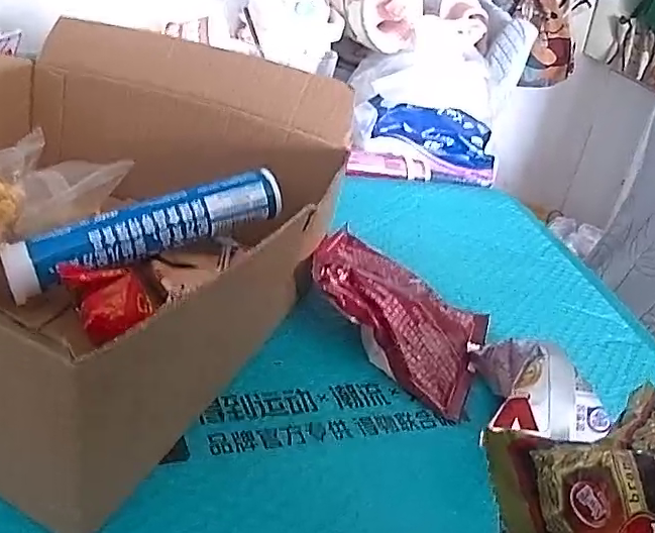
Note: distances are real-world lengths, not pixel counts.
**Question:** What is the direct line distance between the spot at pixel <81, 198> and the spot at pixel <552, 393>?
**Answer:** 26.3 cm.

**Question:** Tell me: the spot at pixel <520, 138> or the spot at pixel <552, 393>, which is nearer the camera?
**Answer:** The spot at pixel <552, 393>.

**Question:** Work out how far the spot at pixel <578, 9> is from the camera's viewpoint.
**Answer:** 204.2 cm.

**Question:** How far back from the lens is the spot at pixel <61, 397>?
**Answer:** 15.2 cm.

**Question:** Relative to the camera, is the spot at pixel <42, 243> farther off than the spot at pixel <81, 198>? True or false?
**Answer:** False.

**Question:** Can you tell how far the spot at pixel <76, 267> is from the camera?
**Answer:** 27.4 cm.

**Question:** Distance, the spot at pixel <76, 267> to the spot at pixel <42, 243>?
**Answer:** 2.2 cm.

